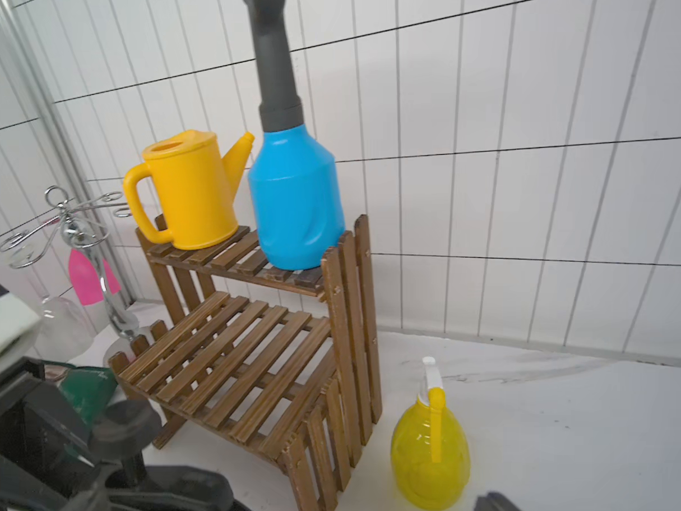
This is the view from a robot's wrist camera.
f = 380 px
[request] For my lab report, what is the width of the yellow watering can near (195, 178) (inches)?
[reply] I'd estimate 5.2 inches.
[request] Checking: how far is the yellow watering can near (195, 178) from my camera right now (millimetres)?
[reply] About 455 millimetres from the camera.
